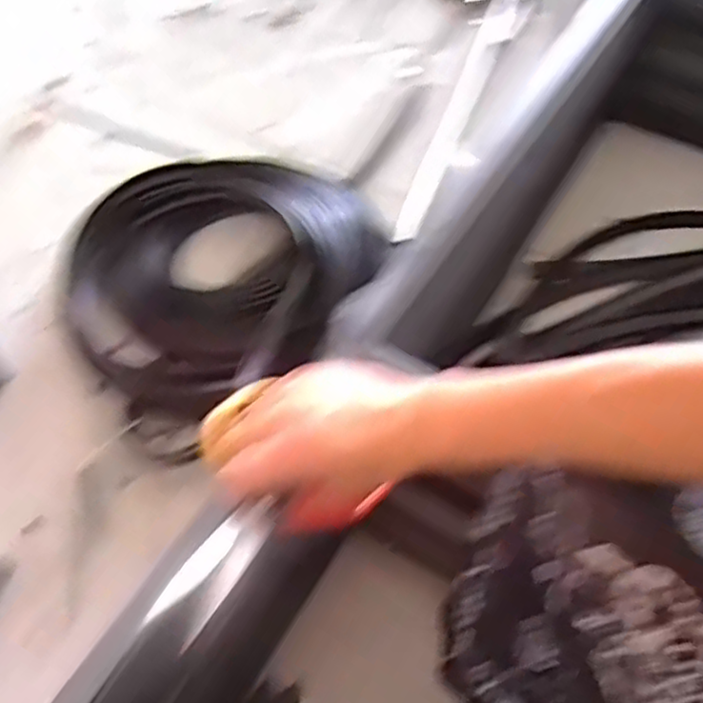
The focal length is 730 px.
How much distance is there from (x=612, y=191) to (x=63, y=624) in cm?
127.9

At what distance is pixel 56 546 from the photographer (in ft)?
2.944

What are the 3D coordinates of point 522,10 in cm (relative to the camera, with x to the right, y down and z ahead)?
(37.5, -75.0, 161.0)

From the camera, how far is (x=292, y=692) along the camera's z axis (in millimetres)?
808

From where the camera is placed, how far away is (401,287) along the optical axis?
76.0 centimetres

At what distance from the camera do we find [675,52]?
1301 millimetres

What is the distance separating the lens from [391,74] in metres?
1.573

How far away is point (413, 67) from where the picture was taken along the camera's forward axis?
1586 millimetres

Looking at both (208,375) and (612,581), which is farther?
(208,375)

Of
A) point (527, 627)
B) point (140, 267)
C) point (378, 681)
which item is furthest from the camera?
point (140, 267)

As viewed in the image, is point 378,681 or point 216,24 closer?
point 378,681

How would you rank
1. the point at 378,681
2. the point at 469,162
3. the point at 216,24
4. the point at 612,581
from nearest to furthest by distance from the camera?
the point at 612,581 < the point at 378,681 < the point at 469,162 < the point at 216,24

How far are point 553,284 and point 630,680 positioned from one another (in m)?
0.840

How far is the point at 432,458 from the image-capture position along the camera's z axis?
42.0 cm

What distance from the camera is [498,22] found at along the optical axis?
158.4 centimetres

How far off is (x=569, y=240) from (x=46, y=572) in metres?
1.220

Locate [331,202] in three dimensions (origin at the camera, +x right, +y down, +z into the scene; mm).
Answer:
(-32, -247, 1216)

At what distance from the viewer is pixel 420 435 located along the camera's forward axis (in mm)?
417

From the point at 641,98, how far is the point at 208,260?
0.819m

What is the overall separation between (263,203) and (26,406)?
18.71 inches

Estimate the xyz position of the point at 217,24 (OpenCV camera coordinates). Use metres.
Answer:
(-0.296, -0.725, 1.623)

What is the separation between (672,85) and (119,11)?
4.802 ft

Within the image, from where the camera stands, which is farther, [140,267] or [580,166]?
[580,166]
